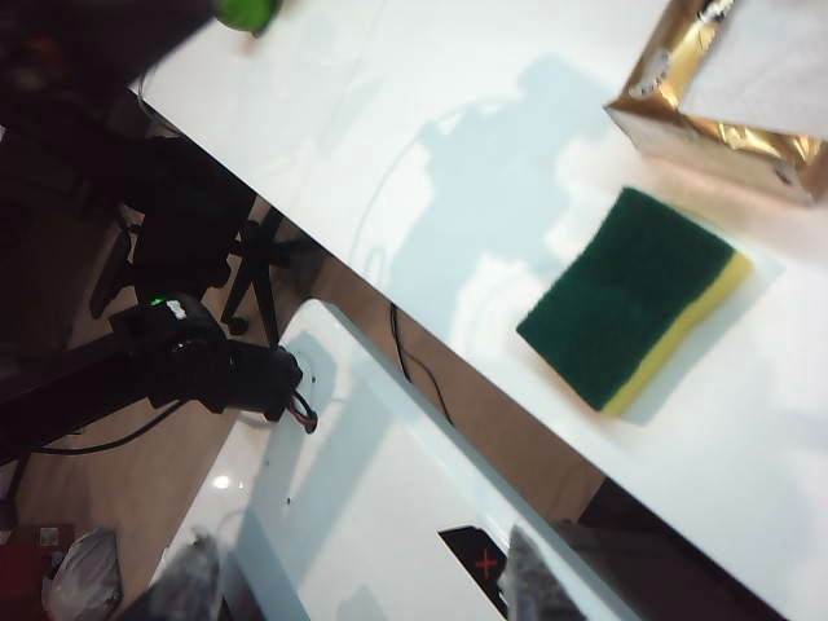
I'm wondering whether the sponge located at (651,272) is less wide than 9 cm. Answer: Yes.
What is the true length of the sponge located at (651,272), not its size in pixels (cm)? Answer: 9.8 cm.
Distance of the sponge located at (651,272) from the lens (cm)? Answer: 29.5 cm.
